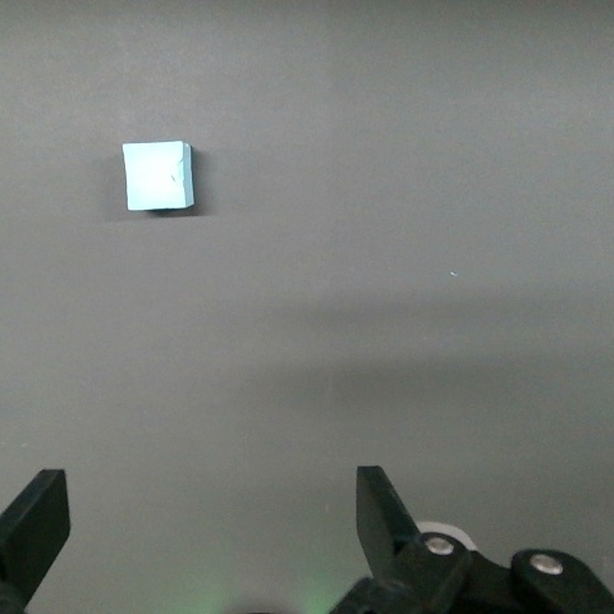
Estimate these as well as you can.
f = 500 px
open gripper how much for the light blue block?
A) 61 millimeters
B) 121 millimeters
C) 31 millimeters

A

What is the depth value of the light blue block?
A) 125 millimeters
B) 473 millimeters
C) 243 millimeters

B

